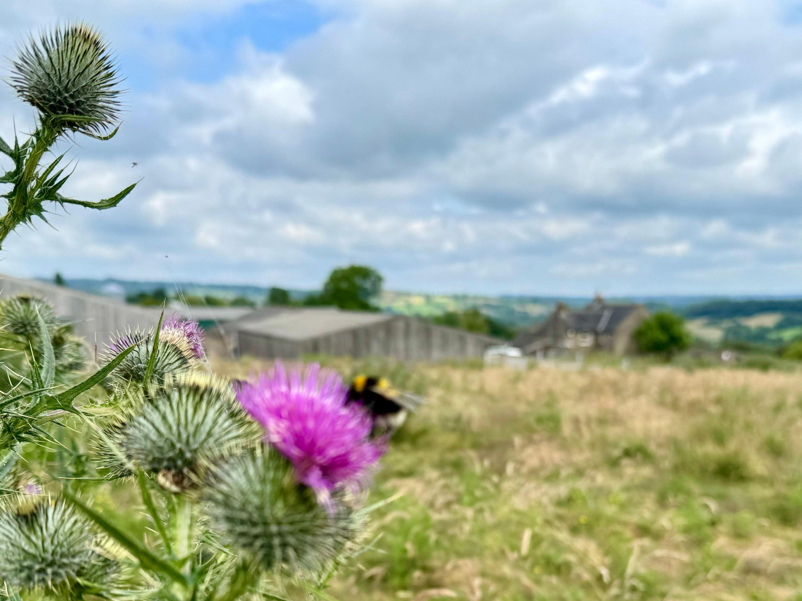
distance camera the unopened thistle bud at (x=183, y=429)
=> It's about 199 millimeters away.
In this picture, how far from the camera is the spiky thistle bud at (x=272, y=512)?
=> Close to 195 millimeters.
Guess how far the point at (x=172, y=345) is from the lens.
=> 209 millimeters from the camera.
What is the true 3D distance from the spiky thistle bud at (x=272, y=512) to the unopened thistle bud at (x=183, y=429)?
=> That's roughly 32 millimeters.
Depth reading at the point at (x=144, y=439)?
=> 199 millimeters.
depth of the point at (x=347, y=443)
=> 196 millimeters, roughly.
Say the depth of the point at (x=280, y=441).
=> Looks like 195 millimeters.
